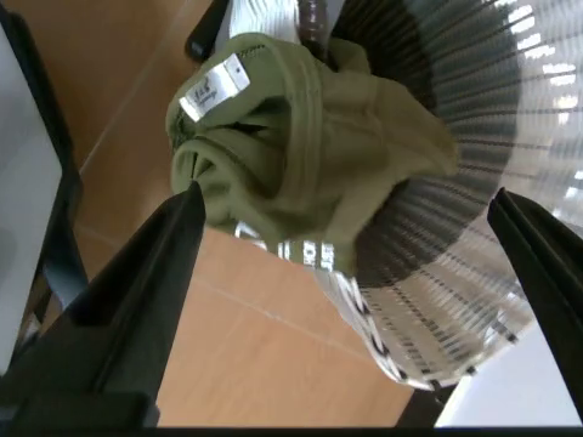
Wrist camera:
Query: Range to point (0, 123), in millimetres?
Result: 354
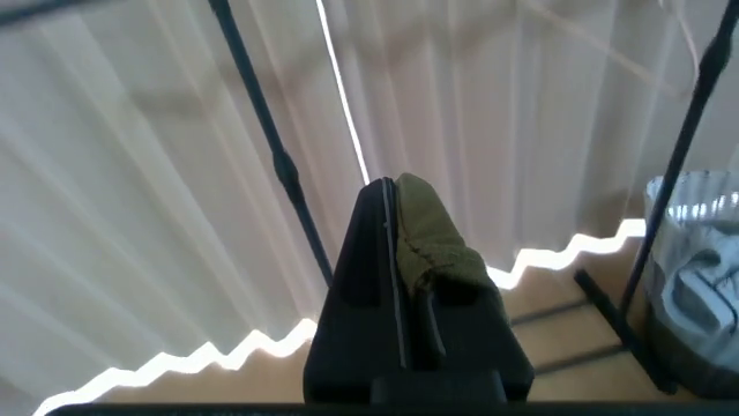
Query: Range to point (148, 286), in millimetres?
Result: 1028
